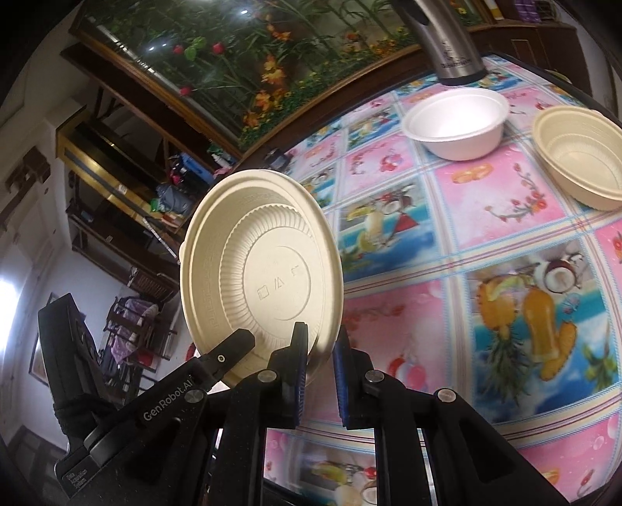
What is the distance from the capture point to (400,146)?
0.33 metres

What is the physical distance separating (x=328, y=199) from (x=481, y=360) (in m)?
0.32

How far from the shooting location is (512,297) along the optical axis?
0.453ft

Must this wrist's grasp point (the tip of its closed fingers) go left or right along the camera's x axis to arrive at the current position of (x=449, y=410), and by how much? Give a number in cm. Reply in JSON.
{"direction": "right", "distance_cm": 4.0}

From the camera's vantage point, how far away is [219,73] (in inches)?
38.20

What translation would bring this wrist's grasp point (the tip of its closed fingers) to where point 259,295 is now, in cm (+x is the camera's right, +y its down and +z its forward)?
(-4.6, -1.6, 5.1)

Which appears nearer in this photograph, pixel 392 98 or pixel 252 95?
pixel 392 98

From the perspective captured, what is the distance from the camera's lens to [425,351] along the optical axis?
16.9 centimetres

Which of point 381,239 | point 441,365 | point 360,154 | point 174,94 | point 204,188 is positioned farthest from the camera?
point 204,188

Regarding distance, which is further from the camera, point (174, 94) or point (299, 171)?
point (174, 94)

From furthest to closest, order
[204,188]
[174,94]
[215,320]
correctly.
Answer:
1. [204,188]
2. [174,94]
3. [215,320]

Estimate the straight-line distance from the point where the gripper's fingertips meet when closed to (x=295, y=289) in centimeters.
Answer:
4.3

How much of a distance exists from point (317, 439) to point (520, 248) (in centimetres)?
24.5

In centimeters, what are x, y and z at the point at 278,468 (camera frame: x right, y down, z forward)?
(-3.9, 20.2, 17.7)

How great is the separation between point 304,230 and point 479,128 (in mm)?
286

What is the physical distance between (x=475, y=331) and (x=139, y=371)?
3864 mm

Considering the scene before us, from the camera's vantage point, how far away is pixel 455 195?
0.22m

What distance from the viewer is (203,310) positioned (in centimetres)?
17.6

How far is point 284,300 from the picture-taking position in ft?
0.55

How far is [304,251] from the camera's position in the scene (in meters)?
0.16

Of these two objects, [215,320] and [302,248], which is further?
[215,320]

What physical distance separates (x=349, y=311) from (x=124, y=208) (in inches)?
103.03

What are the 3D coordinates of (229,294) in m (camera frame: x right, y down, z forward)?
(-0.073, 0.022, 0.189)

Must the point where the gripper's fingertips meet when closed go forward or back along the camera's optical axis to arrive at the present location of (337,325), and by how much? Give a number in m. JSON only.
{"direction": "back", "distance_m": 0.024}

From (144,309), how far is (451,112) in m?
3.59

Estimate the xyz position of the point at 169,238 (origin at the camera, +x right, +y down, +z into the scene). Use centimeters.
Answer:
(-148.0, -29.4, 205.9)

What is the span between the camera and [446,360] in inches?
6.04
